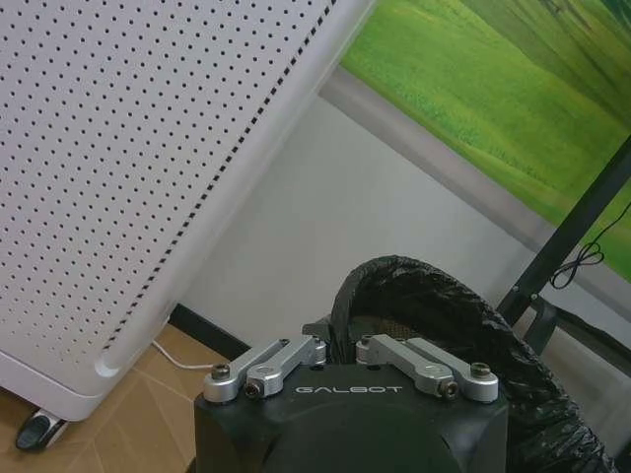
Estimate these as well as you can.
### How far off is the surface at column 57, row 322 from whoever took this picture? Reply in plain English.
It's 49.1cm away.

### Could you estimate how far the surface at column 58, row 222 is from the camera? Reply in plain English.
The camera is 47.1cm from the surface at column 58, row 222.

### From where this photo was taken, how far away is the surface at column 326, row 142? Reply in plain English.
I'd say 95.4cm.

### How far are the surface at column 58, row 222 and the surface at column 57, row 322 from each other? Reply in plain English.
I'd say 12.9cm.

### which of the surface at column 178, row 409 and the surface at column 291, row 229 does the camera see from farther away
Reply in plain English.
The surface at column 291, row 229 is the farther one.

